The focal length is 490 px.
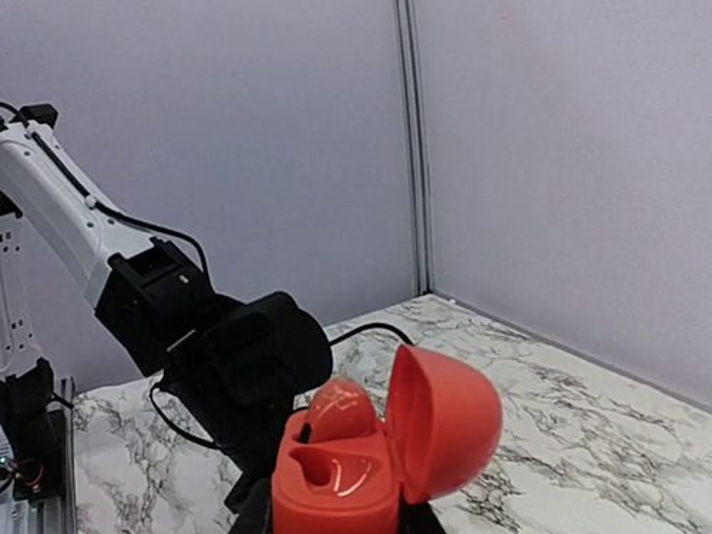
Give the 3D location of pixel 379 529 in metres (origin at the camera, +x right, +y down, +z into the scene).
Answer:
(0.004, 0.038, 0.064)

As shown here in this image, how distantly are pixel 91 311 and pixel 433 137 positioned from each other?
713mm

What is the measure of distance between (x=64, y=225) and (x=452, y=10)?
75.7 centimetres

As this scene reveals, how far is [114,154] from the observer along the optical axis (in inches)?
27.45

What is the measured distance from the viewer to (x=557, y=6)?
61.2 centimetres

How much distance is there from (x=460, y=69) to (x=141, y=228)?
2.210 feet

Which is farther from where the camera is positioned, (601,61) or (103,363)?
(103,363)

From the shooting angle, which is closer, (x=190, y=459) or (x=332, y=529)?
(x=332, y=529)

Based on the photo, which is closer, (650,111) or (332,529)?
(332,529)

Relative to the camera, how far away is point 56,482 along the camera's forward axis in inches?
18.59

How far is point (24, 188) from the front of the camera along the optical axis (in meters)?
0.338

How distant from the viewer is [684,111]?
49.5 centimetres

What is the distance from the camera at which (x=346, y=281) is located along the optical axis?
0.977 meters

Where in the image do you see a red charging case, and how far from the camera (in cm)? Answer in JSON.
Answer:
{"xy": [336, 496], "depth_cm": 6.6}

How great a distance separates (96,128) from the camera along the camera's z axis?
0.673 meters

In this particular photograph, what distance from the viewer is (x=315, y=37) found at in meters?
0.832

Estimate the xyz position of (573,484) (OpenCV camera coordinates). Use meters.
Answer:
(0.228, 0.228, 0.446)

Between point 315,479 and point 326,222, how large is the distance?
860 millimetres
